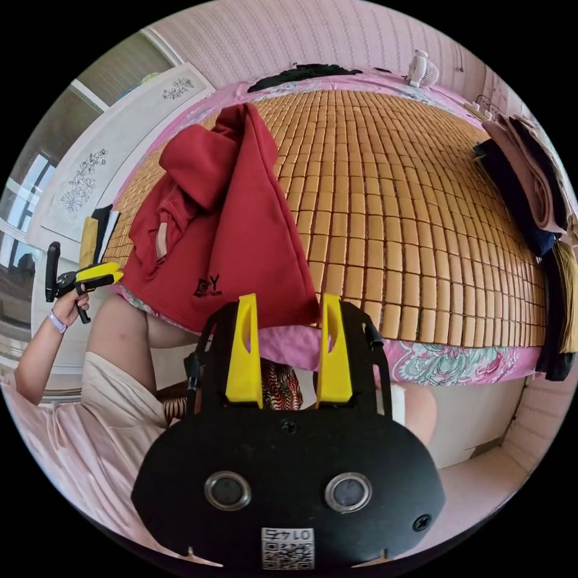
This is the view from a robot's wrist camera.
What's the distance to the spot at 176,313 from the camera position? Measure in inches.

8.8 inches

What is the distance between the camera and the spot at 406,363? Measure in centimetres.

16.7 centimetres

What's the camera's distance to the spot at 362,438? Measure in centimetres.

3.9 centimetres

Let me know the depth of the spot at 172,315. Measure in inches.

8.8 inches

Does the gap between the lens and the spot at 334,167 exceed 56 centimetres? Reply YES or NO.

NO

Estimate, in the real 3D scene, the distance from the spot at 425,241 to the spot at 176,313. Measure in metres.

0.369 metres

